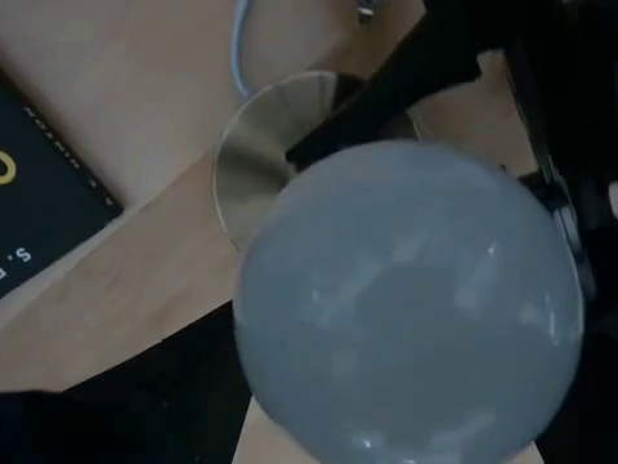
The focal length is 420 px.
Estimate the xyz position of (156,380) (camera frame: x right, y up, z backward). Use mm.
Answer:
(-23, -22, -64)

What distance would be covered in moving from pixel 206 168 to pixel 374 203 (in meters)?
0.141

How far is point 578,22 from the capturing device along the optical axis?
0.100m

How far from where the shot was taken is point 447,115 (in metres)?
0.197

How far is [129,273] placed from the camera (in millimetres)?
206

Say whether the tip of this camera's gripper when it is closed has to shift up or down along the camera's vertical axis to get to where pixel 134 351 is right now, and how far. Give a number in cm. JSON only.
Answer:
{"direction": "down", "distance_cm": 4.2}

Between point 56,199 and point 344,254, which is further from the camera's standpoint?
point 56,199

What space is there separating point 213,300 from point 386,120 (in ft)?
0.427

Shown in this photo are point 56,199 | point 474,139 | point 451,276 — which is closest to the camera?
point 451,276

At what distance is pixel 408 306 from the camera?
65 millimetres

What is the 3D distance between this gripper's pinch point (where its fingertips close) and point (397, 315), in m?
0.043

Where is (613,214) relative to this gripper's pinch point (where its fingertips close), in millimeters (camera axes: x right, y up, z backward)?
(82, 25, -22)

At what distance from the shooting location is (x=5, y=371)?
8.50 inches

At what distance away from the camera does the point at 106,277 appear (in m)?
0.206

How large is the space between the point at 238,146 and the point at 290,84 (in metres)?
0.036

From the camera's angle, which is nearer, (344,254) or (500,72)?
(344,254)

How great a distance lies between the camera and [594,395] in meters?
0.066

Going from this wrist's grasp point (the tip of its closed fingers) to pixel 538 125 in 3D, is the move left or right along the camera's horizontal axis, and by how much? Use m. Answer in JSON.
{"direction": "right", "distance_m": 0.049}

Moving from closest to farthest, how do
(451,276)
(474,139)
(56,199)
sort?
(451,276) → (56,199) → (474,139)

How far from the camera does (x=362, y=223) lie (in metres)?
0.068

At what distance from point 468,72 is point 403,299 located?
0.079m

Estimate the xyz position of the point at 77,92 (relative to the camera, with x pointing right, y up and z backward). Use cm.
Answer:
(-9.6, 5.8, -18.0)

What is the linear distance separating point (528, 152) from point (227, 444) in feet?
0.635

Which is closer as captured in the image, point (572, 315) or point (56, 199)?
point (572, 315)

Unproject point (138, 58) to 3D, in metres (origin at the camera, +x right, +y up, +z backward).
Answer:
(-0.070, 0.072, -0.178)

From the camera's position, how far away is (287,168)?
0.647 feet

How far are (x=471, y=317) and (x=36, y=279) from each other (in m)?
0.206
